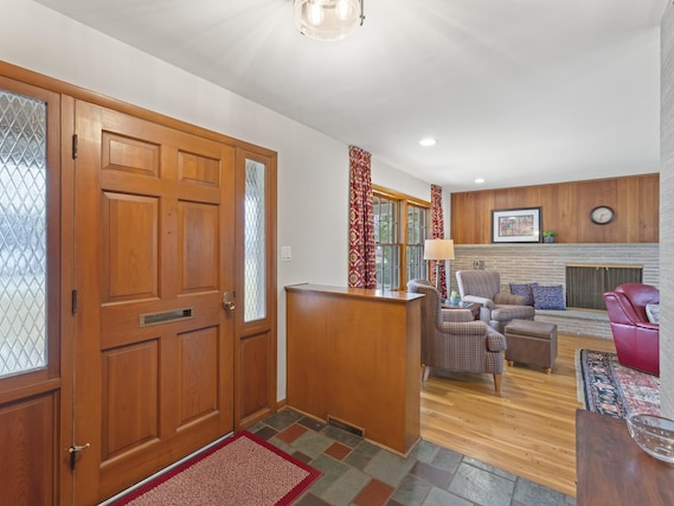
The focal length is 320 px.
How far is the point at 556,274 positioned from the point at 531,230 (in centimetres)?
86

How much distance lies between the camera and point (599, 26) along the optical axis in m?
1.67

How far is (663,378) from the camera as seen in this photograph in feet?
5.25

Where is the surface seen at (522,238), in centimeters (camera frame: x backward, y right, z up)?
(-598, 339, 26)

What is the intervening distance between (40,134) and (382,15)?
5.56 feet

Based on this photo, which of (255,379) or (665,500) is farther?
(255,379)

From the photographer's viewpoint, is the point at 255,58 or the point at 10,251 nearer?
the point at 10,251

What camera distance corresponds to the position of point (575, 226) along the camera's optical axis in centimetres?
556

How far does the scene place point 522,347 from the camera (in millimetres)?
3533

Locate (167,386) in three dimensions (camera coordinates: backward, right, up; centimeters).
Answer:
(-192, -101, -80)

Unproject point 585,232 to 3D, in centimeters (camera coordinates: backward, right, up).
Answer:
(-548, 414, 33)

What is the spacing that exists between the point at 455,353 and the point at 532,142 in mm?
2380

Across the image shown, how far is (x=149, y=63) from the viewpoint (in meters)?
1.88

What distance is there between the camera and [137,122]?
179 centimetres

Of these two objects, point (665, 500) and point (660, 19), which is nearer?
point (665, 500)

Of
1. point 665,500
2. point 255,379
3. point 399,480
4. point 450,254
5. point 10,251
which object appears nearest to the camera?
point 665,500

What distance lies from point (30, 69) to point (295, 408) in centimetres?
265

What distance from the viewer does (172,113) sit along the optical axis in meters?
1.98

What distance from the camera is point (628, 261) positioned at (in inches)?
200

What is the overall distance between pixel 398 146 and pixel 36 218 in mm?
3149

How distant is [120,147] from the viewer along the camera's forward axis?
1.73 m

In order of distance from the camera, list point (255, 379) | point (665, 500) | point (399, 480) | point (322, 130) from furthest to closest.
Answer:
point (322, 130)
point (255, 379)
point (399, 480)
point (665, 500)

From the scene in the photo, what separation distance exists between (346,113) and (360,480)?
8.52 ft
